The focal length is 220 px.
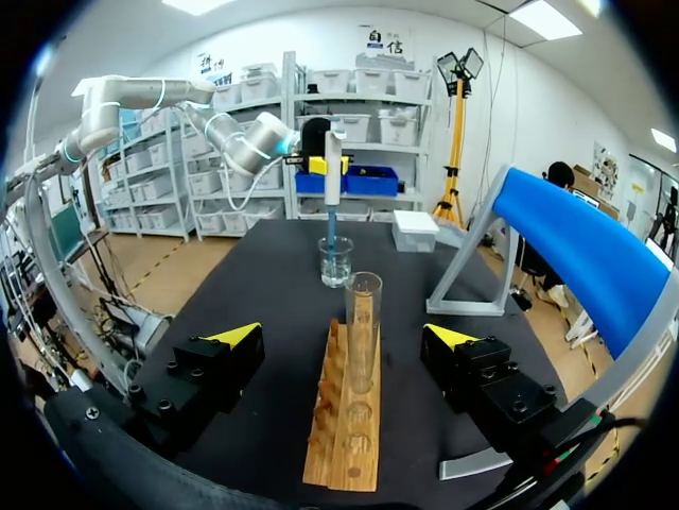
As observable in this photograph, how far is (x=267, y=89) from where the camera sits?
1.520m

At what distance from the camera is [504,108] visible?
165.4 cm

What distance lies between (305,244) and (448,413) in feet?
1.632

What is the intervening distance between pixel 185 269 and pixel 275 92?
1.855m

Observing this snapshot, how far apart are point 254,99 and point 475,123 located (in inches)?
86.20

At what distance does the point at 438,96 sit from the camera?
5.678ft

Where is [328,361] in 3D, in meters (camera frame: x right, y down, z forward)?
(-0.021, 0.152, 0.273)

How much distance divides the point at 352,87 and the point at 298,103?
1.636 ft

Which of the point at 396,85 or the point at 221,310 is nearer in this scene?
the point at 221,310

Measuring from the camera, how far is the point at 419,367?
27.4cm

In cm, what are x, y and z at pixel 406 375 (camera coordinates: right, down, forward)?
(8.6, 17.4, 26.4)

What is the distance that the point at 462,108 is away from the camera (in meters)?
1.318

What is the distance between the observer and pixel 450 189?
1729mm

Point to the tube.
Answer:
(364,329)

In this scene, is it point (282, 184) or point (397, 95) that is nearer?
point (397, 95)

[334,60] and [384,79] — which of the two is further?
[334,60]

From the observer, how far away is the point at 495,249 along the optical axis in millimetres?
2085

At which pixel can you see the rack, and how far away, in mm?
(345,424), 143 mm

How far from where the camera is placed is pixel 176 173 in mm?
1975
